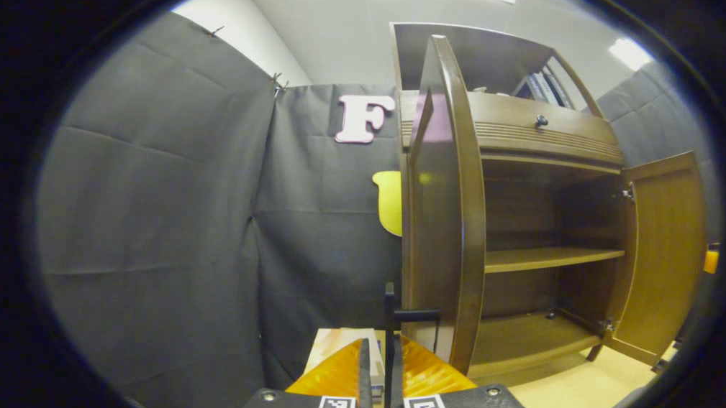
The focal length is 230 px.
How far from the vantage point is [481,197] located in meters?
0.120

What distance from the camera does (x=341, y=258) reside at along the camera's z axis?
95.0cm

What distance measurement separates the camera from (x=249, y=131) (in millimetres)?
942

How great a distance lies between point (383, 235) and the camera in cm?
97.1

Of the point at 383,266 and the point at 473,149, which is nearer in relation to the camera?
the point at 473,149

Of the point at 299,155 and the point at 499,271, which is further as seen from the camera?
the point at 299,155

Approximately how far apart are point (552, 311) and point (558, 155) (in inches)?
27.06

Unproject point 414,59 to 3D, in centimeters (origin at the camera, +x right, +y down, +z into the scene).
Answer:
(19.0, -66.5, 73.8)

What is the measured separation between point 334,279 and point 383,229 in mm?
327

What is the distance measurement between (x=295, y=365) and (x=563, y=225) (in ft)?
4.489

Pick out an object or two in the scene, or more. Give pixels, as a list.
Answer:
- thin black door handle (391, 326)

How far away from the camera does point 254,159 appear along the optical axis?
962mm

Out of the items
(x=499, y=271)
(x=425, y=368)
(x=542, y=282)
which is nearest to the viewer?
(x=425, y=368)

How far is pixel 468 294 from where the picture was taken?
0.111 m

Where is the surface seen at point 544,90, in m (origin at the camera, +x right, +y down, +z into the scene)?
(0.603, -0.469, 0.510)

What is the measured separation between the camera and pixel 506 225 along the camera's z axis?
653 mm

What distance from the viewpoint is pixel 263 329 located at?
81.3 cm

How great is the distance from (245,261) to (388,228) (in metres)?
0.619
